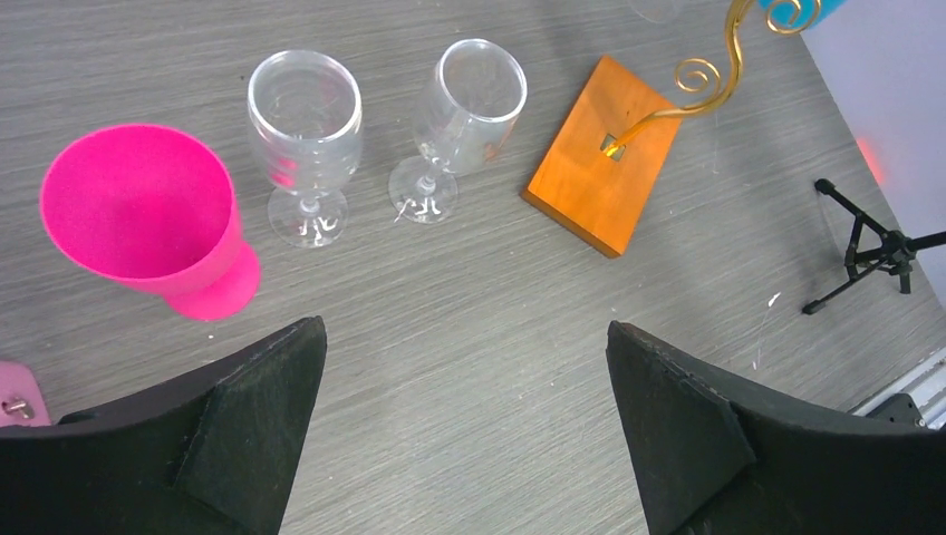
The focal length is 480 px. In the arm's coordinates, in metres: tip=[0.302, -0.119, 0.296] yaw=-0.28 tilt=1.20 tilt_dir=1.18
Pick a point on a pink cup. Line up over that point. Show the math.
Pink cup: pixel (140, 211)
Where the gripper would land: (372, 387)
Offset right in the image ~ -0.157 m
Offset up in the image ~ 0.093 m
Image right, in the arm's axes = (cos(yaw), sin(yaw)) = (cos(-0.28), sin(-0.28)) = (0.961, -0.276)
Image up, in the arm's axes = (-sin(yaw), cos(yaw)) = (0.276, 0.961)
Move = offset right * image right + offset up * image up = -0.157 * (0.961, -0.276) + 0.093 * (0.276, 0.961) = (-0.125, 0.133) m
New position = tip + move = (0.302, -0.119) + (-0.125, 0.133) = (0.177, 0.014) m
Distance to move = sqrt((-0.125)**2 + 0.133**2) = 0.183 m
Lined up to begin with (within 0.02 m)? 0.183 >= 0.02, so no
